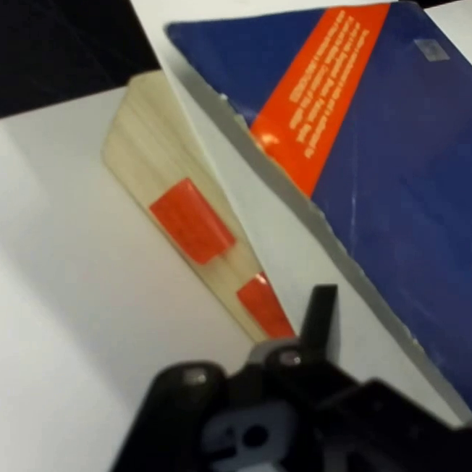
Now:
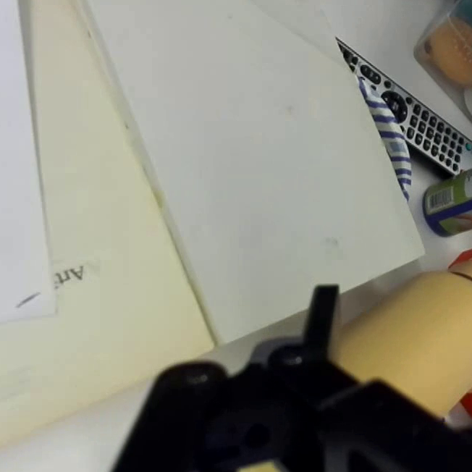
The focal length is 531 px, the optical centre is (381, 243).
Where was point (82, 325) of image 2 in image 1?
out of view
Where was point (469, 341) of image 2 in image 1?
out of view
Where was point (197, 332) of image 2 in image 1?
out of view
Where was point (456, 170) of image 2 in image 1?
out of view
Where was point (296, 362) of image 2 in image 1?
on the gripper
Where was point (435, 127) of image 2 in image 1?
out of view
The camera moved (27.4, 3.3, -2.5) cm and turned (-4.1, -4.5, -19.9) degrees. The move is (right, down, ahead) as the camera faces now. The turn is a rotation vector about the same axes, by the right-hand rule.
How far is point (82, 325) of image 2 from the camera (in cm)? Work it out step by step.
In image 1: out of view, so can't triangulate
Depth ≈ 27.4 cm
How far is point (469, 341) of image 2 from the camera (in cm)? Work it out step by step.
In image 1: out of view, so can't triangulate
Depth ≈ 36.4 cm
